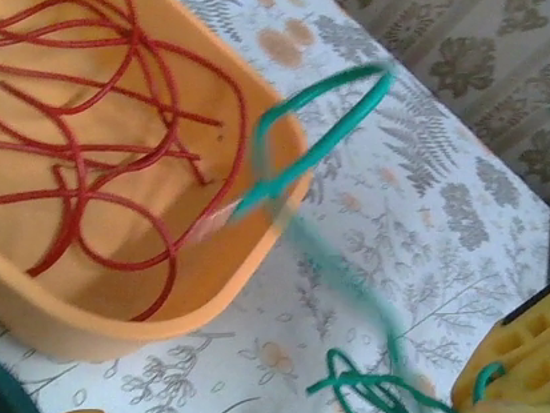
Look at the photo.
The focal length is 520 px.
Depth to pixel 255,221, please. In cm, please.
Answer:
Approximately 23.2 cm
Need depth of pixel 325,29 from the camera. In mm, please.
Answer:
Approximately 471 mm
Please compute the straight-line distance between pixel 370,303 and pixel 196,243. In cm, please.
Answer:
Approximately 12.2 cm
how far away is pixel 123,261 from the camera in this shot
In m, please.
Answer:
Approximately 0.240 m
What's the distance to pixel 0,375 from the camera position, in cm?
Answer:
Approximately 13.3 cm
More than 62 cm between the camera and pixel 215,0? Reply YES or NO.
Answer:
NO
